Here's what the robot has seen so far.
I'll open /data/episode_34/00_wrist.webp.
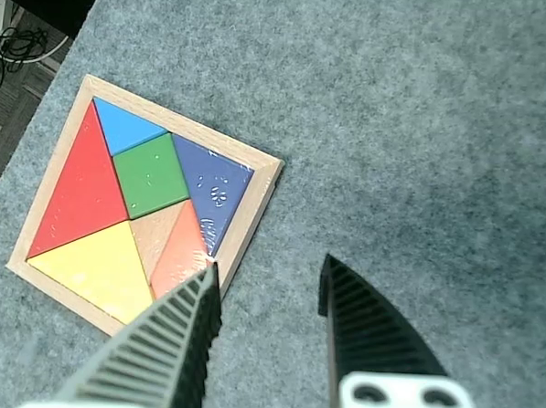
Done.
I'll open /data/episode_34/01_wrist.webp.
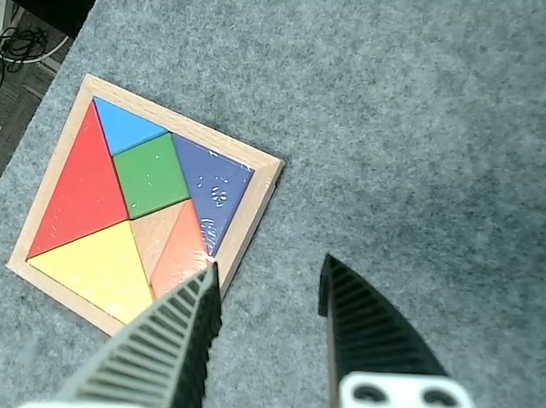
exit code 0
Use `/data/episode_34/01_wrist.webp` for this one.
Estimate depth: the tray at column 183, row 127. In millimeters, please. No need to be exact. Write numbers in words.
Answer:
Two hundred three millimetres
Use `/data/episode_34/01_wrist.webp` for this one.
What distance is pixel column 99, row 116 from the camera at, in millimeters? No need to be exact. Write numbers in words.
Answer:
Two hundred thirteen millimetres
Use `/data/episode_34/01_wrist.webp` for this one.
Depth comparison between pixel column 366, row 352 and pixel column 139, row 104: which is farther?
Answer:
Pixel column 139, row 104
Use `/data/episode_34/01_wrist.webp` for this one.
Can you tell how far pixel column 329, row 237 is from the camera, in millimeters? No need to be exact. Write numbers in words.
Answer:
One hundred ninety-three millimetres
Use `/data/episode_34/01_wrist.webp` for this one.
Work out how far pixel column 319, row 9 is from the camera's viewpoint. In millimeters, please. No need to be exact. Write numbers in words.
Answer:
One hundred ninety-four millimetres
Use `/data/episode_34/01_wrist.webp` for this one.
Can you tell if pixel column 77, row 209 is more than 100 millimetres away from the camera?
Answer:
Yes
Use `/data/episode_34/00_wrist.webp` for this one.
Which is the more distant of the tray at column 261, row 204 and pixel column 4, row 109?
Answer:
Pixel column 4, row 109
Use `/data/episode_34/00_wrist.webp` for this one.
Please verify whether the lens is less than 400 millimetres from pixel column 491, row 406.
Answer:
Yes
